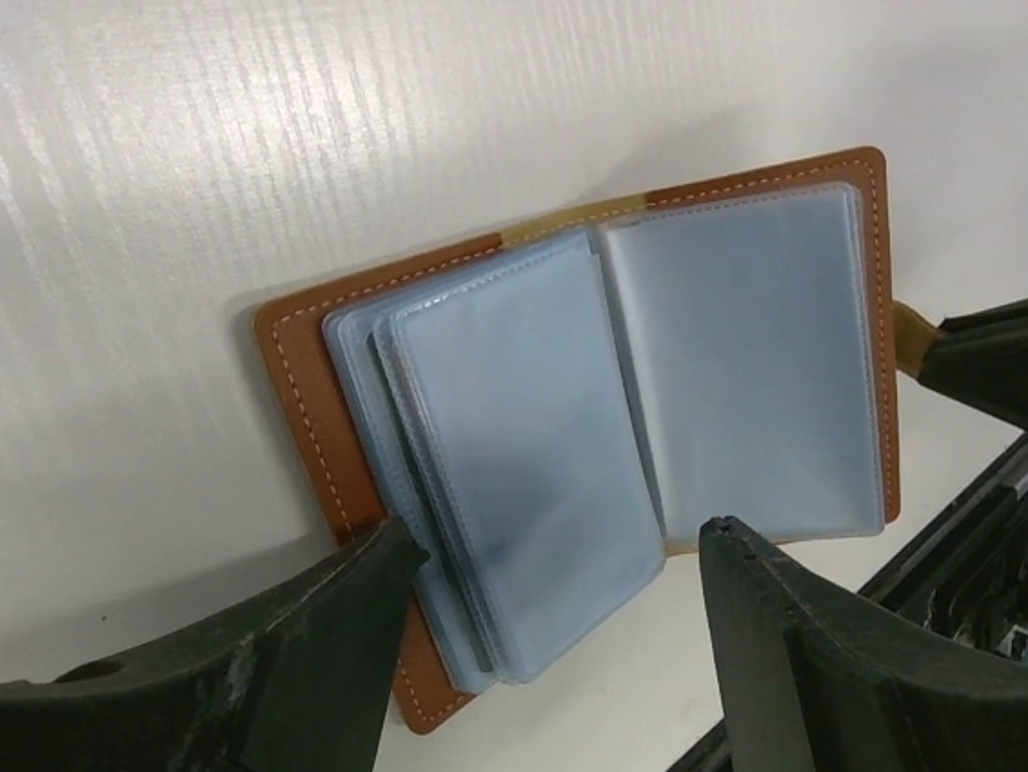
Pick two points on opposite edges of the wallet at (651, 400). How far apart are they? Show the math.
Real size ≈ 13.9 cm
Edges: (331, 523), (887, 311)
Size in pixels = √((887 - 331)² + (523 - 311)²) = 595 px
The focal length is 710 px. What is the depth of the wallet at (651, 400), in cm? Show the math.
Depth = focal length · real size / size in pixels = 710 · 13.9 / 595 = 16.6 cm
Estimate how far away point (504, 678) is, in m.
0.17
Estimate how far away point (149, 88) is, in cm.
11.6
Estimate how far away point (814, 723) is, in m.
0.08
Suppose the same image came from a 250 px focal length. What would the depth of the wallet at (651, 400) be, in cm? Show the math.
Depth = focal length · real size / size in pixels = 250 · 13.9 / 595 = 5.8 cm
